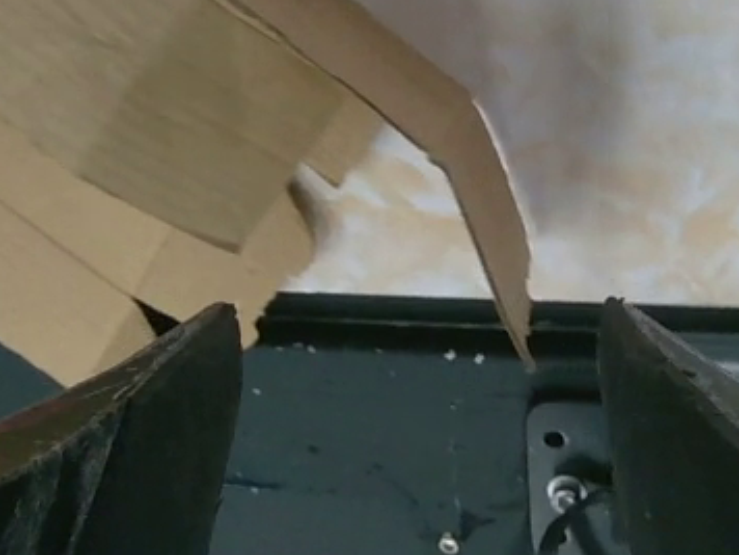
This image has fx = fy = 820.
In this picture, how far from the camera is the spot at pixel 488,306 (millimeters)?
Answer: Around 272 millimeters.
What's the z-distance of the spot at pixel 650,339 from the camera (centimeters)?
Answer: Around 11.9 centimeters.
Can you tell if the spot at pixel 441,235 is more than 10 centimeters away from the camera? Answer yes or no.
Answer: Yes.
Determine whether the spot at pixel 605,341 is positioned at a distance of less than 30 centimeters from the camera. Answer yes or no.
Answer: Yes.
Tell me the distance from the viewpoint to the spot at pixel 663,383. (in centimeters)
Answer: Looks like 10.4 centimeters.
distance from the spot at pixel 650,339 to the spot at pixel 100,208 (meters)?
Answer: They're about 0.228 meters apart.
